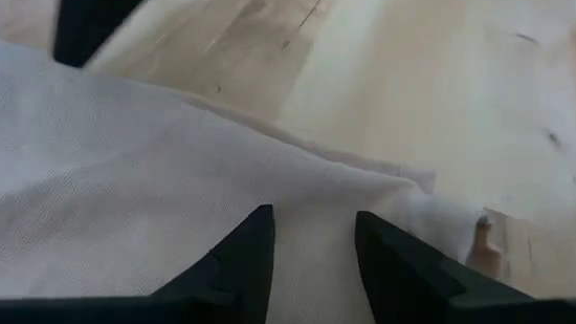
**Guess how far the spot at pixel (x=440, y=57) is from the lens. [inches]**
7.4

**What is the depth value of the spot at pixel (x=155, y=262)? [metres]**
0.098

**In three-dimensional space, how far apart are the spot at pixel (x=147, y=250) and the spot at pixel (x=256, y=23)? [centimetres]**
12.4

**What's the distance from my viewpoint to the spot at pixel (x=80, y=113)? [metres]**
0.117

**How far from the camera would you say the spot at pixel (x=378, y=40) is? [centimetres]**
18.6

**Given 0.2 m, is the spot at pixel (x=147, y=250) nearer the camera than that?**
Yes.

